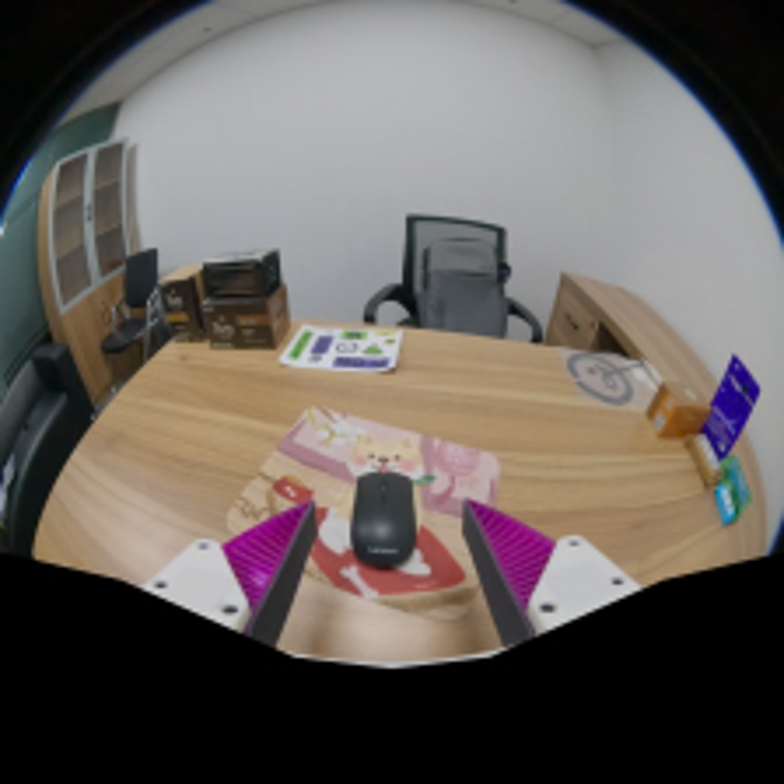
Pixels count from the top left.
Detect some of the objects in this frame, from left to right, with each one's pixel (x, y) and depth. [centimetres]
1. brown cardboard box: [180, 292]; 47.1 cm
2. brown cardboard box: [232, 323]; 49.6 cm
3. white printed paper sheet: [344, 348]; 54.4 cm
4. black computer mouse: [383, 533]; 24.3 cm
5. black chair: [456, 271]; 107.0 cm

